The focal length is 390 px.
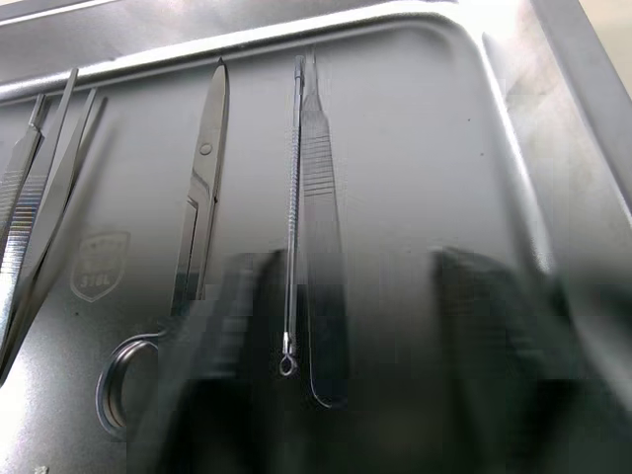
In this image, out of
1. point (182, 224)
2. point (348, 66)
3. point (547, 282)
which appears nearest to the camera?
point (547, 282)

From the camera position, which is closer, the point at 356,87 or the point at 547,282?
the point at 547,282

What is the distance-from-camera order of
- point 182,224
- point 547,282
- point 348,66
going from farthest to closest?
point 348,66 > point 182,224 > point 547,282

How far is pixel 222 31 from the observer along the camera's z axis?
0.160 m

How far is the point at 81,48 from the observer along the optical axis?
160mm

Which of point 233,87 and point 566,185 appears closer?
point 566,185

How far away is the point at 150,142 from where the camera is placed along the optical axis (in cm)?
14.3

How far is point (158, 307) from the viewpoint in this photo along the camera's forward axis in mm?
108

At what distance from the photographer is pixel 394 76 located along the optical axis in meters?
0.138

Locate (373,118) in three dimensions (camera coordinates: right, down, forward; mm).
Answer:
(19, -39, 130)

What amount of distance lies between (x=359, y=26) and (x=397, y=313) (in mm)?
112

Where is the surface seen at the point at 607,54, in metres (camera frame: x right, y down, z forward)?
(0.081, -0.050, 0.105)

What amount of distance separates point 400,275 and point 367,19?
10.2cm

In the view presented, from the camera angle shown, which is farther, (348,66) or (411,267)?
(348,66)

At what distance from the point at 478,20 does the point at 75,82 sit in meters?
0.168

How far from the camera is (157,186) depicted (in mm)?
132

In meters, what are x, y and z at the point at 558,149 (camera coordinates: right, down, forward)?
(0.068, -0.024, 0.107)

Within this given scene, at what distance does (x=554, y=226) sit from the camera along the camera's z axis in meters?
0.104

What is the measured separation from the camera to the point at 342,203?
114mm

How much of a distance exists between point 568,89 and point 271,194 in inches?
3.63

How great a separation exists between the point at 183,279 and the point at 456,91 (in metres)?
0.108

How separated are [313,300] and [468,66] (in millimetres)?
98

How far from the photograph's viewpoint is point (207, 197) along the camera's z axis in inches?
4.95
